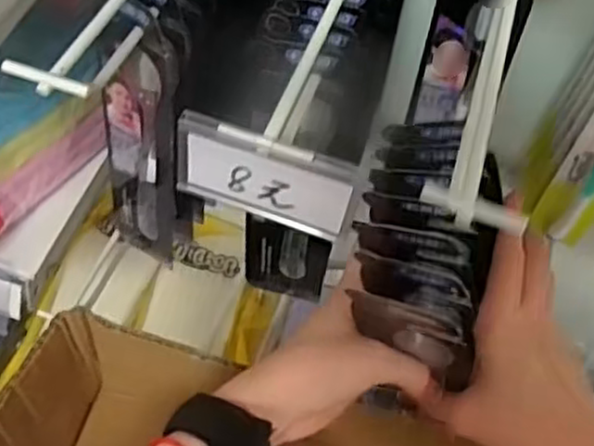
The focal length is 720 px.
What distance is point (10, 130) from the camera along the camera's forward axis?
19.01 inches

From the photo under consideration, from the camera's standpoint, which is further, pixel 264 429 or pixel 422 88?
pixel 422 88

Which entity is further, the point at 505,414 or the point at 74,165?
the point at 74,165

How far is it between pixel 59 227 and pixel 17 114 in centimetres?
10.4

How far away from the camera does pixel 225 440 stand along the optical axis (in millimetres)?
342

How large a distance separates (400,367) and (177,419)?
11.9cm

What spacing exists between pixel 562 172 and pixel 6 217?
0.408 metres

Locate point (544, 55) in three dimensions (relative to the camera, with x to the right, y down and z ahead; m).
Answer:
(0.216, -0.147, 0.634)

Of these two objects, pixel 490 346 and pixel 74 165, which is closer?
pixel 490 346

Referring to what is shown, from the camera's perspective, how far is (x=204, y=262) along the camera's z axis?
0.915 m

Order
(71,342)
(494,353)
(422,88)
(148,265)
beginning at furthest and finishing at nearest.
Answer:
1. (148,265)
2. (422,88)
3. (71,342)
4. (494,353)

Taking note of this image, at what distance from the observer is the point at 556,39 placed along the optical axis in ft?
2.046

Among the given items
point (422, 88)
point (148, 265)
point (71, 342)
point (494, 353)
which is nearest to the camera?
point (494, 353)

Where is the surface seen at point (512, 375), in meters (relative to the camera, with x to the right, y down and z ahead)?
(0.108, 0.076, 0.373)

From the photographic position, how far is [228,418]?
1.138 feet

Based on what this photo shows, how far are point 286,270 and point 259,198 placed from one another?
0.214 meters

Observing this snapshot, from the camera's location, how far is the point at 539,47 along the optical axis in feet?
2.076

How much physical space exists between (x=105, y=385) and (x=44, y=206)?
141 mm

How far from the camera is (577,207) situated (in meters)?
0.548

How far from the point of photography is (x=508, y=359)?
0.376 m

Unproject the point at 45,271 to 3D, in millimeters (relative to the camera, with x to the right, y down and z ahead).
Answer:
(-189, 36, 539)

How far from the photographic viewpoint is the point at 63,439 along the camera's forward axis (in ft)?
1.568

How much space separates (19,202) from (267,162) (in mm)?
299
